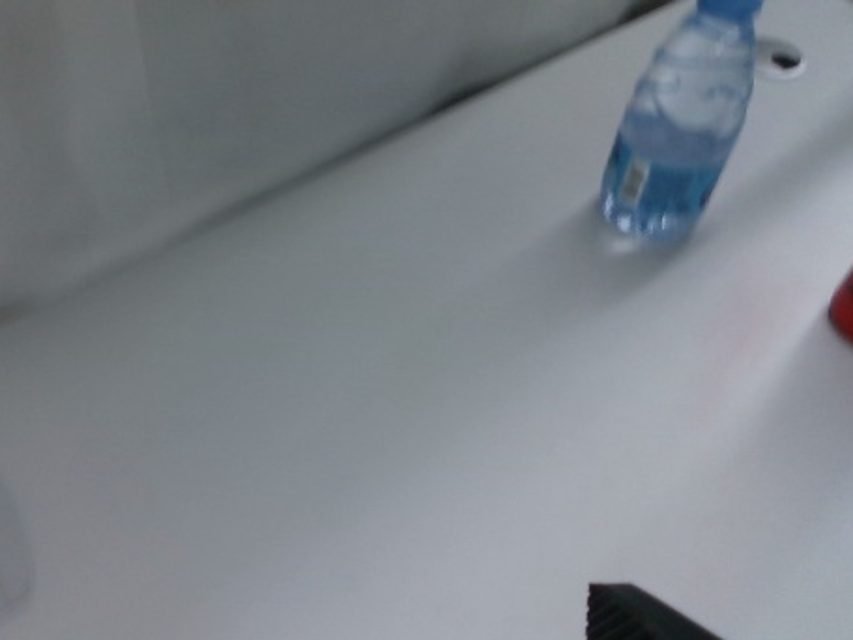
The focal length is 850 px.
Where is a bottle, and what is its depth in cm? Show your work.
Position in the image: (685, 113)
Edge pixels: (635, 92), (738, 136)
Span in the image = √((738 − 635)² + (136 − 92)²) = 112 px
Physical span ≈ 5.8 cm
Depth = focal length × physical span ÷ span in the image = 850 × 5.8 ÷ 112 = 44.0 cm
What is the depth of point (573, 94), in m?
0.592
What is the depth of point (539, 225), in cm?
52.3
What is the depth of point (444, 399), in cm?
45.4
